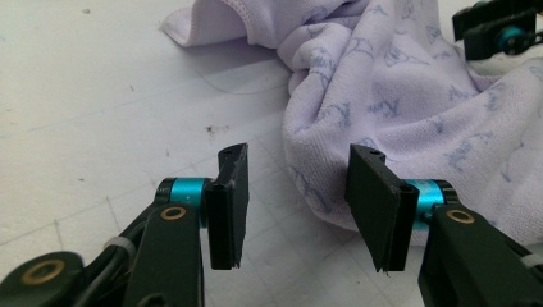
Operator: Distance from camera: which is greater, the surface at (8,94) or the surface at (318,257)? Use a full sentence.
Robot: Depth comparison of the surface at (8,94) and the surface at (318,257): the farther is the surface at (8,94).
Operator: Distance from camera: which is greater, the surface at (279,250) or the surface at (179,18)? Use a full sentence.
Robot: Depth comparison of the surface at (279,250) and the surface at (179,18): the farther is the surface at (179,18).
Operator: Compute the depth of the surface at (382,292) in camera coordinates. Use a full sentence.
Robot: The distance between the lens and the surface at (382,292) is 116 millimetres.
Operator: i need the depth for the surface at (318,91)
Use a full sentence.
Robot: The camera is separated from the surface at (318,91) by 126 millimetres.
Operator: For this image, determine the depth of the surface at (154,174). Use a full sentence.
Robot: Relative to the camera, the surface at (154,174) sits at a depth of 133 millimetres.
Operator: I need the actual distance from the surface at (318,257) to the surface at (382,292), not the on-screen one. Use a full sentence.
Robot: The direct distance between the surface at (318,257) and the surface at (382,292) works out to 29 millimetres.
Operator: distance from the surface at (8,94) to the surface at (279,250)? Use a full sentence.
Robot: The straight-line distance between the surface at (8,94) and the surface at (279,250) is 167 millimetres.
